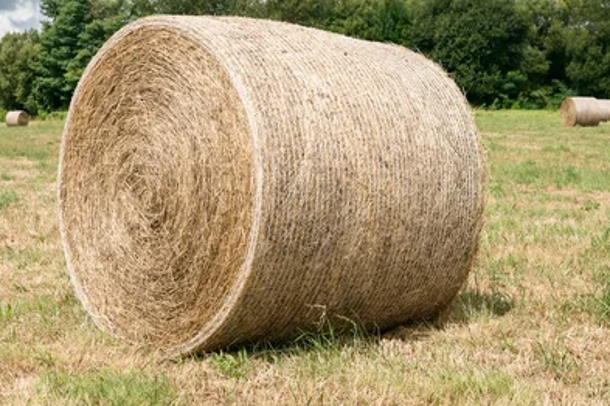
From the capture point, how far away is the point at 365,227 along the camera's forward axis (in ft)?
16.0

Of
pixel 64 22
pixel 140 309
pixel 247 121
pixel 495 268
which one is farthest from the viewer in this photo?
pixel 64 22

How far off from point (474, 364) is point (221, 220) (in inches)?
65.0

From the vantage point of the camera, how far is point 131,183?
563cm

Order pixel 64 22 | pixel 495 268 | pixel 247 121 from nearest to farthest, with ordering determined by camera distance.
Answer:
pixel 247 121
pixel 495 268
pixel 64 22

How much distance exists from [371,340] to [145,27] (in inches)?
97.6

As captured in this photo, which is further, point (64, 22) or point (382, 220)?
point (64, 22)

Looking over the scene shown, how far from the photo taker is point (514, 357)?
4.98 m

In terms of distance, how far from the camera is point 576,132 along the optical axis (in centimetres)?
2772

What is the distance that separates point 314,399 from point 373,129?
5.46 ft

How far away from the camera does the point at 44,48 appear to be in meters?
62.1

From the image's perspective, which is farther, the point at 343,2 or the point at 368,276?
the point at 343,2

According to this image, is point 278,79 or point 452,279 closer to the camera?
point 278,79

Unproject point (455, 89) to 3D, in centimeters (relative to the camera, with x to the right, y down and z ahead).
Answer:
(104, -79, 577)

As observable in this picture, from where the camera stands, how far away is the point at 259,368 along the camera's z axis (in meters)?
4.72

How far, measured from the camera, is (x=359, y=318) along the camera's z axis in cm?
523

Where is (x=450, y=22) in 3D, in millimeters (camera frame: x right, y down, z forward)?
(10574, -13148, 60575)

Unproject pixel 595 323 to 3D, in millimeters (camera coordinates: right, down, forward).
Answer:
(1913, 792, 5641)

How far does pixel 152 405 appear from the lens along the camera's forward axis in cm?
398

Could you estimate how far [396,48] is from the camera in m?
6.28

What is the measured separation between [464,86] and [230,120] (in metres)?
55.0

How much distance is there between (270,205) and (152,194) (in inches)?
48.5

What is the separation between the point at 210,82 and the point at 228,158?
1.61 feet
